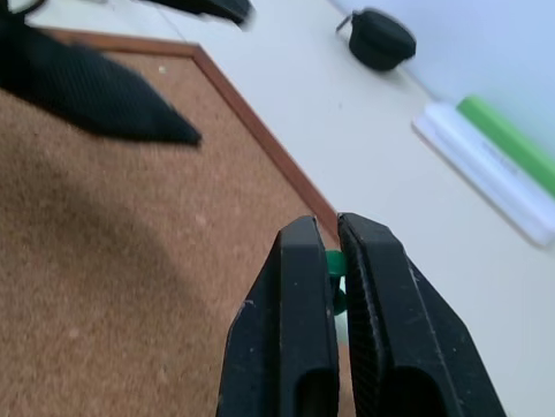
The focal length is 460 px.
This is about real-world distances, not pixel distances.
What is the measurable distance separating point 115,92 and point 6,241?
80 mm

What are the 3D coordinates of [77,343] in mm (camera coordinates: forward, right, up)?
(162, -71, -48)

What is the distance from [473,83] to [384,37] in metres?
0.14

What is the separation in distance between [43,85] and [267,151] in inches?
7.33

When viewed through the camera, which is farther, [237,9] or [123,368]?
[123,368]

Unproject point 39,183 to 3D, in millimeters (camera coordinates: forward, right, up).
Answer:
(198, -104, 11)

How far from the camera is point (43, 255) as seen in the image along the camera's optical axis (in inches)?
6.98

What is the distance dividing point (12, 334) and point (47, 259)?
3.3 cm

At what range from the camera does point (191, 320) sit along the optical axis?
19.2 cm

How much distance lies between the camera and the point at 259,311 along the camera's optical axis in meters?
0.07

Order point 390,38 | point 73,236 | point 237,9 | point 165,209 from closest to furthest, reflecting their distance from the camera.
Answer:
point 237,9 → point 73,236 → point 165,209 → point 390,38

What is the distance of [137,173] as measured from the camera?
232 mm

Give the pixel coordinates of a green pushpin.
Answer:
(334, 265)

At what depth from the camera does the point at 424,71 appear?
24.05 inches

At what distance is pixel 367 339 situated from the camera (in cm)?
6.6

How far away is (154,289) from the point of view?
0.19 metres

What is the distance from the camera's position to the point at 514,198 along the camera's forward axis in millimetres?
463

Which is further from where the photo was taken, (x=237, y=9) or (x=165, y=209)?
(x=165, y=209)
